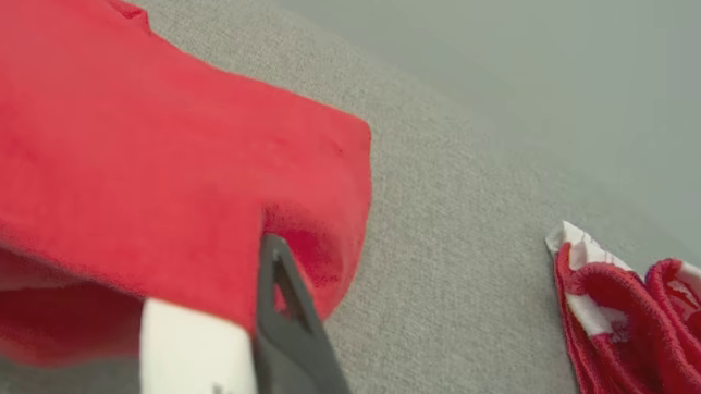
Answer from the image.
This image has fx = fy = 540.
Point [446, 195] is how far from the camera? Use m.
0.270m.
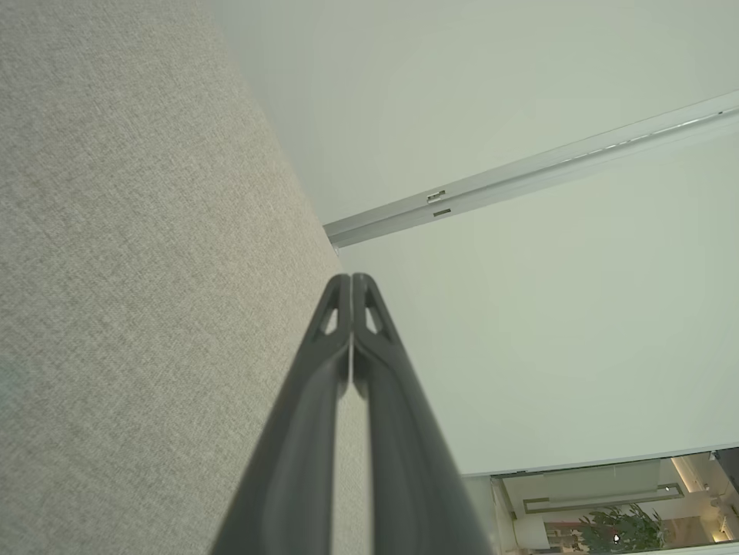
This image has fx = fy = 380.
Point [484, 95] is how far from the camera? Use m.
0.566m.
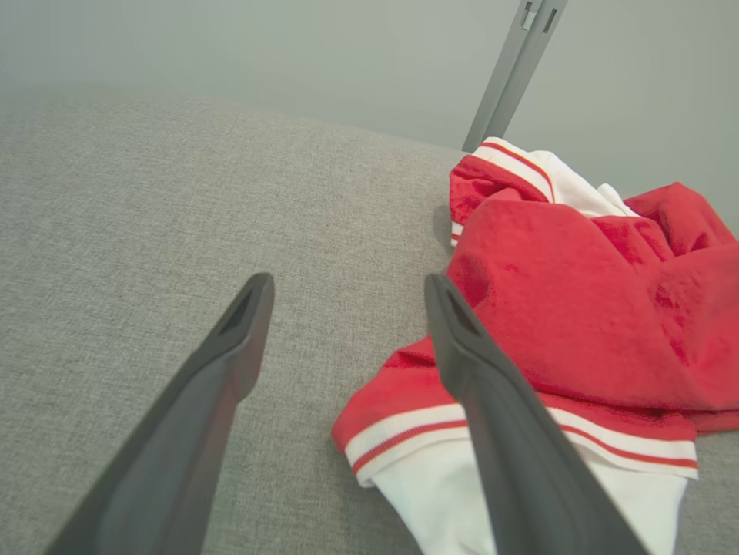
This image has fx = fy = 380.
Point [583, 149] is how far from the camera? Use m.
0.713m.
